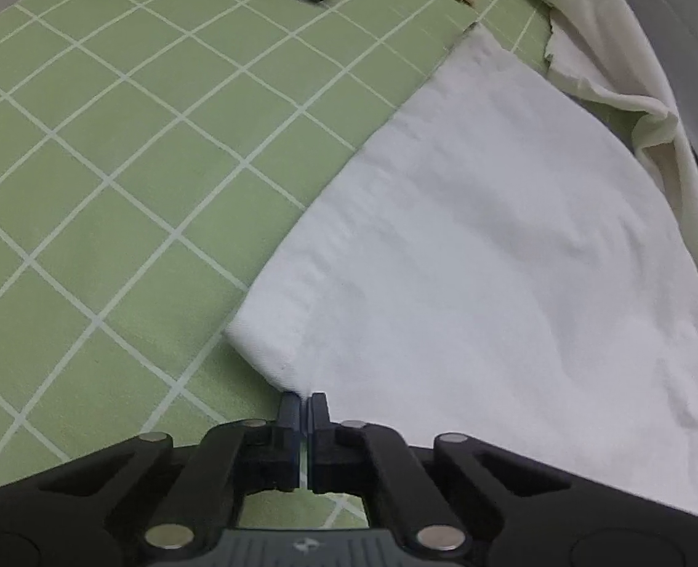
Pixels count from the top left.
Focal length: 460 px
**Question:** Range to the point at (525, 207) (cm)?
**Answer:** 24.1 cm

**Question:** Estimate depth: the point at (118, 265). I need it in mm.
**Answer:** 150 mm

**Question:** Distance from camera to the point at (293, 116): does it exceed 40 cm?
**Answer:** No

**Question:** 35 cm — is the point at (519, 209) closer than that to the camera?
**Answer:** Yes

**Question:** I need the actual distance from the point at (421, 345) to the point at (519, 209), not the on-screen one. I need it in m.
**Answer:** 0.104 m

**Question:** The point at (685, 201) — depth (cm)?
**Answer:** 35.2 cm

